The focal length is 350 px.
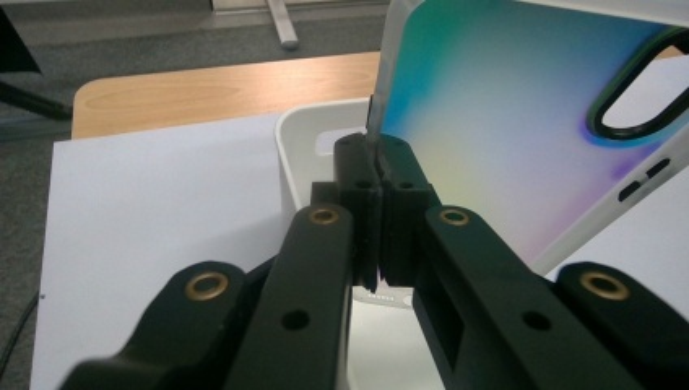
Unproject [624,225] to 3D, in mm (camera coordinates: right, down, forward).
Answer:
(244, 26, 304)

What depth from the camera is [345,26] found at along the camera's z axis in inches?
60.40

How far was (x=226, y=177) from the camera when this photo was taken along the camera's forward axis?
0.889ft

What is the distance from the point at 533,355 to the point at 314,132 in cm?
17.8

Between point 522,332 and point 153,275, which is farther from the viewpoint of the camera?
point 153,275

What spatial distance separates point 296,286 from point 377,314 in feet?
0.597

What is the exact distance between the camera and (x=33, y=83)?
1110 millimetres

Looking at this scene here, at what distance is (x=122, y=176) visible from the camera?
25.9 centimetres

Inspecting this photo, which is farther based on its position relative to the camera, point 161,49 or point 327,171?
point 161,49

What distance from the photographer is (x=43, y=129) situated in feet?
3.547

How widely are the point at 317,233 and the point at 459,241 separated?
0.029 metres

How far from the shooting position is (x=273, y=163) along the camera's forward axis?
0.934 feet

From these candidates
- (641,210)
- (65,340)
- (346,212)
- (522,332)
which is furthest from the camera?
(641,210)

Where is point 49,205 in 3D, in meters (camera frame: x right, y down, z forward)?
(-0.202, 0.007, 0.239)

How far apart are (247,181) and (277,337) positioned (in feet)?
0.766

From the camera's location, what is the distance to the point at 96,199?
247 mm

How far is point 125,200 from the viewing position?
0.248m
